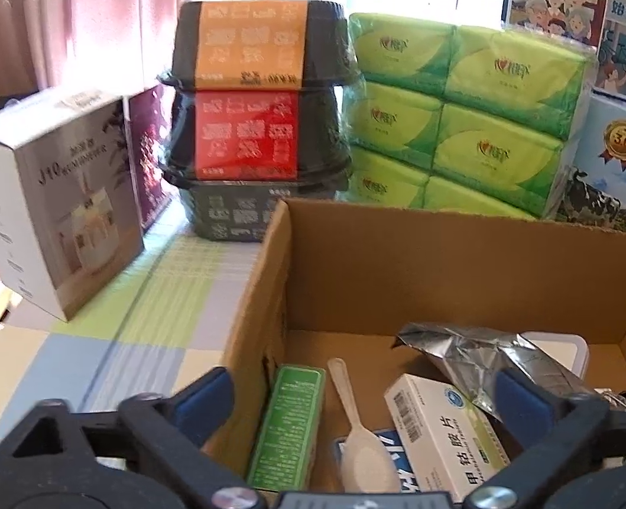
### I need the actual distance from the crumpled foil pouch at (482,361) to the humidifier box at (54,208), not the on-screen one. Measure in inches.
14.0 in

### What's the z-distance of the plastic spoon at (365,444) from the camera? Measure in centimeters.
25.0 cm

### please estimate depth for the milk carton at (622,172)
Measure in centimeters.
40.2 cm

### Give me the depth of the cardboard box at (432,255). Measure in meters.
0.319 m

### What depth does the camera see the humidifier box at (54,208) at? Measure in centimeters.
33.2 cm

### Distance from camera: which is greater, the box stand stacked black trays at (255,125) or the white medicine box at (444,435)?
The box stand stacked black trays

